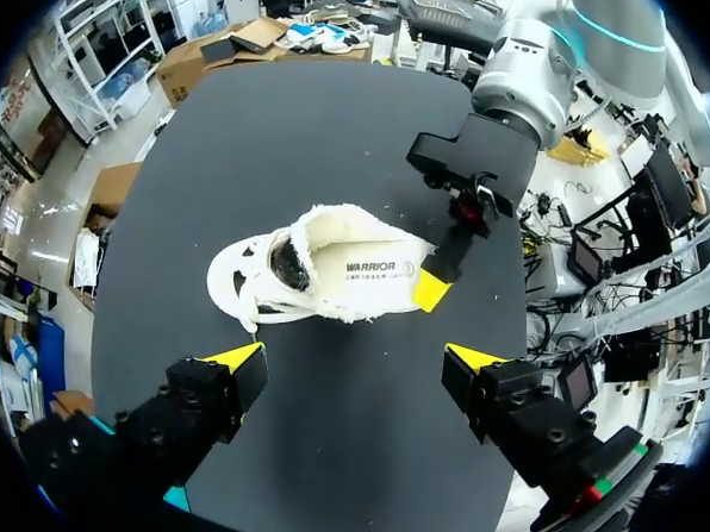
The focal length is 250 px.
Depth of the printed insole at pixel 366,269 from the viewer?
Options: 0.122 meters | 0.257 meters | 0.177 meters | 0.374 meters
0.257 meters
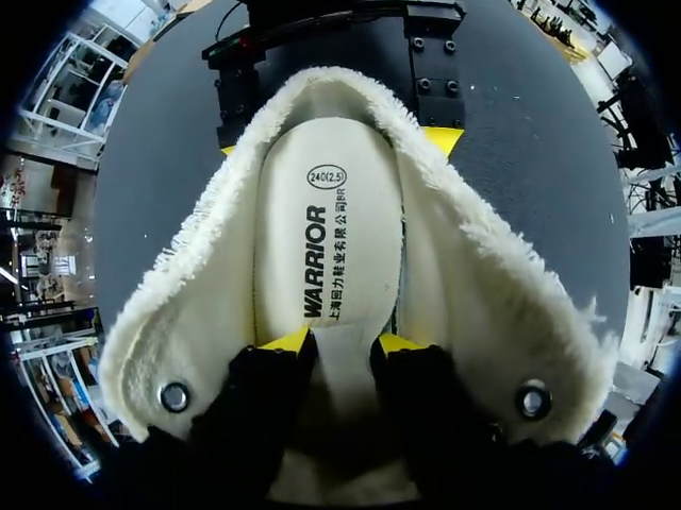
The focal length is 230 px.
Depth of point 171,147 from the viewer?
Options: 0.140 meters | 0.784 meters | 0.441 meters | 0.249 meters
0.140 meters
